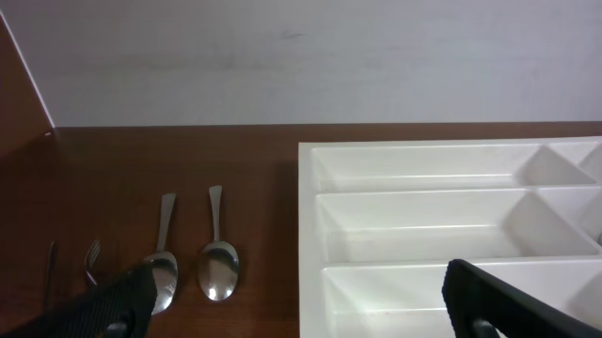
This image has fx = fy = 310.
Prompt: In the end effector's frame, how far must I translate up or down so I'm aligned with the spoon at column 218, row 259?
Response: Go 14.1 cm down.

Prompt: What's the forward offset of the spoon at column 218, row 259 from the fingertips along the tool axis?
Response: Roughly 16.1 cm ahead of the tips.

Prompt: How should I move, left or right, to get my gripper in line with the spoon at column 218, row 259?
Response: For the spoon at column 218, row 259, it's left.

